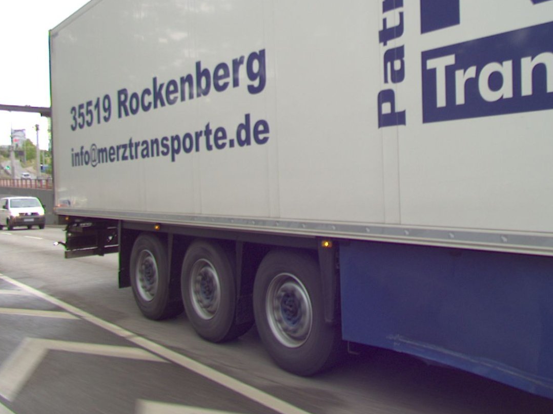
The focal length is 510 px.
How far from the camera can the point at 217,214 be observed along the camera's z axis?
4.74m

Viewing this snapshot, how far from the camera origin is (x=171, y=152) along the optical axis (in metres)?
5.37

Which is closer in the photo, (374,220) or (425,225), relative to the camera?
(425,225)

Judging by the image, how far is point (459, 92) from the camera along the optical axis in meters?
2.76

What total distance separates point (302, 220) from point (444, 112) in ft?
4.54

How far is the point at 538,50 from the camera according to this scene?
2.38 m

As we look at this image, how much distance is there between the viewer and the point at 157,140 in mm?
5610

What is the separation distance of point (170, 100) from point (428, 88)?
3124 mm

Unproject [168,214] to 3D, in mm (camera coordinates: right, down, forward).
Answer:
(-1105, 75, 5458)

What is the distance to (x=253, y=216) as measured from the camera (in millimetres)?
4312

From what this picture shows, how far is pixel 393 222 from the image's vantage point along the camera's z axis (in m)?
3.06

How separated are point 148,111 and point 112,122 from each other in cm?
100

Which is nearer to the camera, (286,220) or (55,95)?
(286,220)

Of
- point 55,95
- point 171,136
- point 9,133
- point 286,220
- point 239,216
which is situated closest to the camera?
point 286,220

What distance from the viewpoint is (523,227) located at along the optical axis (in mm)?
2420

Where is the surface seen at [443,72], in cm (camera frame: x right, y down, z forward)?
(96, -75, 282)

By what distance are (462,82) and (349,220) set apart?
3.72ft

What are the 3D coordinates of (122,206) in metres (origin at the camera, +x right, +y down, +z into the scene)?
(-1.86, -0.02, 6.47)

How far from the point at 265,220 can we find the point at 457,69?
1.98 m

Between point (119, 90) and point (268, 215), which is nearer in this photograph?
point (268, 215)

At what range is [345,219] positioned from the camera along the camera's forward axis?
3398 mm

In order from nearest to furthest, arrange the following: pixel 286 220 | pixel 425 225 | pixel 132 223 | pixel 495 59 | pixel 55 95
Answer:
pixel 495 59, pixel 425 225, pixel 286 220, pixel 132 223, pixel 55 95

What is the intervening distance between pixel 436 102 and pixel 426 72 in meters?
0.19
